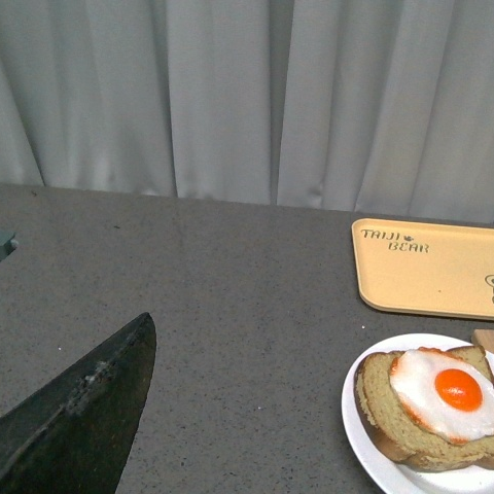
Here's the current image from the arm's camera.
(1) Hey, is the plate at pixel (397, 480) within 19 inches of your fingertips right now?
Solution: yes
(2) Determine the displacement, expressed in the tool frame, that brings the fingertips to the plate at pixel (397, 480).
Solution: 3.1 inches right, 10.0 inches down, 4.4 inches forward
